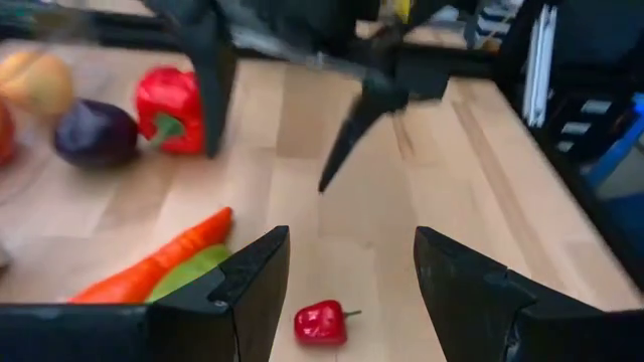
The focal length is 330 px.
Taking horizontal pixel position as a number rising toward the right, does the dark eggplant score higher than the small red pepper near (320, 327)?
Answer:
no
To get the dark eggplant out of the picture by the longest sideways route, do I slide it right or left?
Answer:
right
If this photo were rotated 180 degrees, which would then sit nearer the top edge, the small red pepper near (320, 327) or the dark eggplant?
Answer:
the small red pepper
